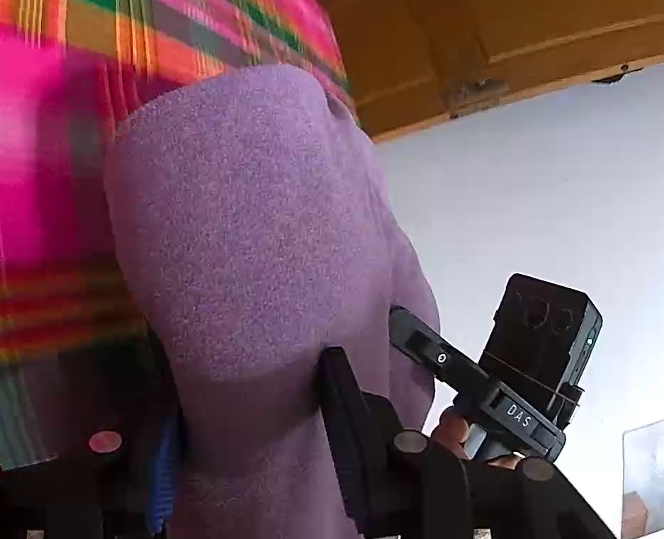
For this image, determine the depth of the spot at (195, 320). In cm, please. 10.2 centimetres.
Say the depth of the wooden door at (531, 8). In cm, please. 114.1 centimetres.
Distance, the spot at (133, 341) to the wooden door at (531, 8) (cm)? 151.7 centimetres.
From the camera's point of view, is the spot at (106, 416) or the spot at (590, 406) farther away? The spot at (590, 406).
What depth would a depth sensor at the camera report for the spot at (133, 341) (cm)? 16.4 centimetres.
Tell me how far into the scene the spot at (488, 350) sits, measured from the camera. In cm, please. 30.4 centimetres.
